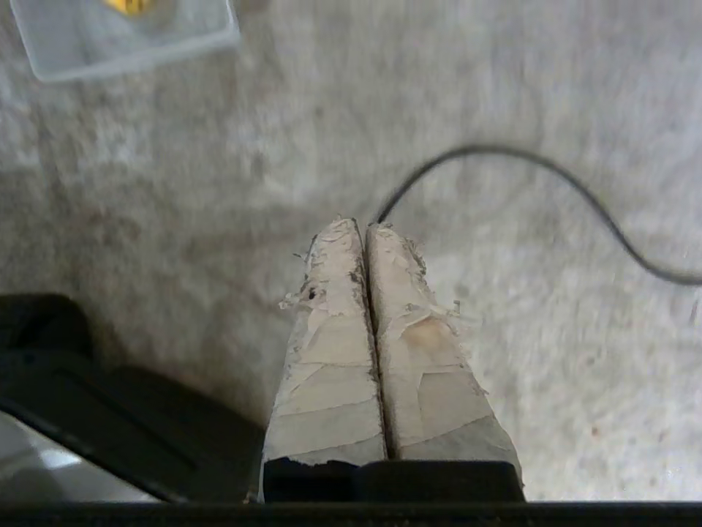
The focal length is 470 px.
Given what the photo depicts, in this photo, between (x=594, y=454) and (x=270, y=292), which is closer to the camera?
(x=270, y=292)

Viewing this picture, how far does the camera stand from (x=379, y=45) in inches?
18.26

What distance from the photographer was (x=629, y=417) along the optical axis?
0.59m

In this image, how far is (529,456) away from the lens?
0.60 meters

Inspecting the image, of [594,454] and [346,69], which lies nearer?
[346,69]

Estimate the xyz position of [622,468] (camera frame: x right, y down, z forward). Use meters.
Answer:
(0.347, 0.264, 0.617)

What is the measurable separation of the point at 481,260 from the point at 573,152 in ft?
0.47

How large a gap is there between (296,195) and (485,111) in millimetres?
211

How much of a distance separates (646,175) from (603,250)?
8.8 centimetres

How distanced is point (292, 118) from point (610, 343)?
0.44 m

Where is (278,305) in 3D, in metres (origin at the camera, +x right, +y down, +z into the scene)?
(-0.084, 0.049, 0.530)

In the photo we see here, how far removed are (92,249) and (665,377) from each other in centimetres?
68.8

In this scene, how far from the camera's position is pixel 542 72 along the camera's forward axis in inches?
18.81

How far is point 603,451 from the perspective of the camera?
0.61 meters

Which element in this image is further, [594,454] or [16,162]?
[594,454]

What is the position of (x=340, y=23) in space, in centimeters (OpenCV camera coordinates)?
(-1.2, -23.4, 45.7)

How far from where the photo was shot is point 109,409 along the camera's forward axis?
335 millimetres

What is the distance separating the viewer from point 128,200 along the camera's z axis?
494 millimetres

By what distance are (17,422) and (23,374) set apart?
0.124ft

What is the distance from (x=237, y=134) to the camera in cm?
48.0

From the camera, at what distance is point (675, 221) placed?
52.5cm
